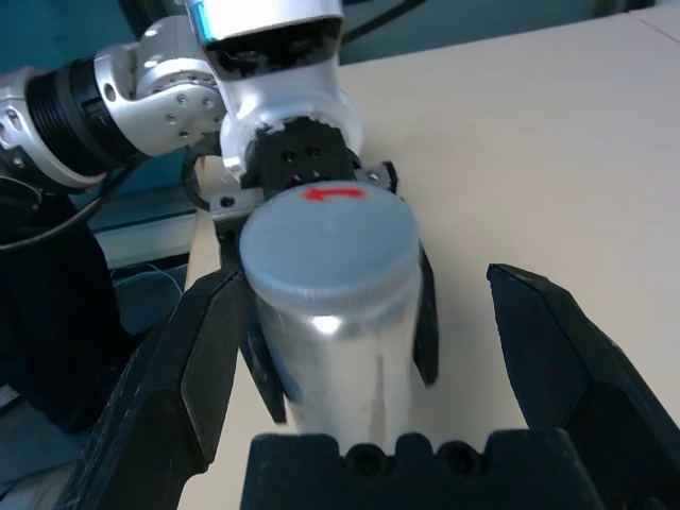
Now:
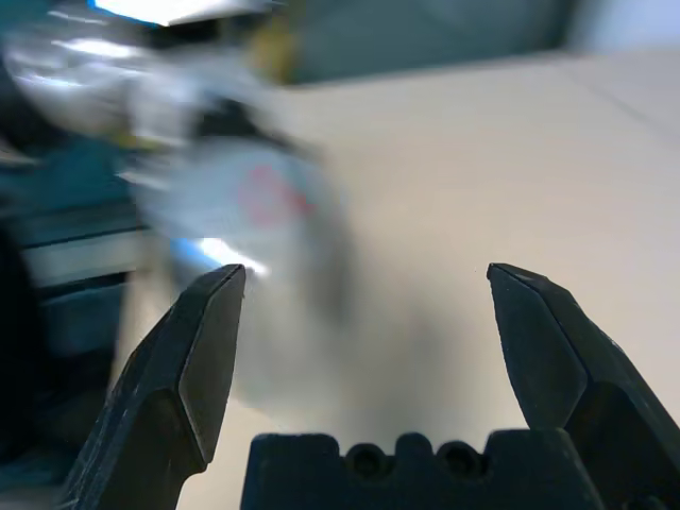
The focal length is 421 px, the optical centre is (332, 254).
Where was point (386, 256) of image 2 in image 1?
[463, 264]
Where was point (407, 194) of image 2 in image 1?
[484, 193]
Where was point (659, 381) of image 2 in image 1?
out of view
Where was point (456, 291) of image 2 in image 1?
hidden
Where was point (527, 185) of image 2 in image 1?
[625, 181]
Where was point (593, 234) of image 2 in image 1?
out of view
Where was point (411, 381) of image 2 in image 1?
[497, 411]
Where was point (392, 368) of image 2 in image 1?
[475, 394]
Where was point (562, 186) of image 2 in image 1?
[669, 183]
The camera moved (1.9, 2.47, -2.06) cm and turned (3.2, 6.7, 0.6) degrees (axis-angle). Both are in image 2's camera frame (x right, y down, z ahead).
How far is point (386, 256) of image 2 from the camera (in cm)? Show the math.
Match in image 1: (463, 264)
Lens distortion: small
Without the rotation = (463, 264) rotated by (-3.2, -6.7, -0.6) degrees = (411, 286)
Disparity in y = 286 − 256 = 30 px
Pixels from centre = 286 − 254 = 32 px
Depth = (focal length × move down − pixels from centre × move ahead) / disparity = (421 × 2.47 − 32 × (-2.06)) / 30 = (1039.87 − (-65.92)) / 30 = 1105.79 / 30 = 36.9 cm
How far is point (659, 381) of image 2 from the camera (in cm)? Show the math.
Match in image 1: out of view, so can't triangulate
Estimated depth ≈ 26.6 cm
